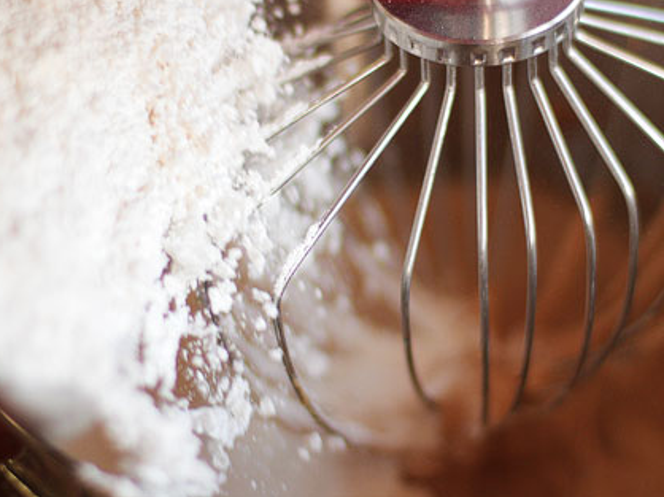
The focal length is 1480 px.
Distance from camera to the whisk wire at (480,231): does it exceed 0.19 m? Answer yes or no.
yes
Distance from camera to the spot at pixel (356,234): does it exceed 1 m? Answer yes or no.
no
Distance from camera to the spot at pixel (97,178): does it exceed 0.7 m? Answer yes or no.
no
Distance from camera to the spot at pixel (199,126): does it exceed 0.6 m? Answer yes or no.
no
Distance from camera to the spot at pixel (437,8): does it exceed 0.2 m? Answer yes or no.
yes
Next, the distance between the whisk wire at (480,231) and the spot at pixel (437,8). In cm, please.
5.5
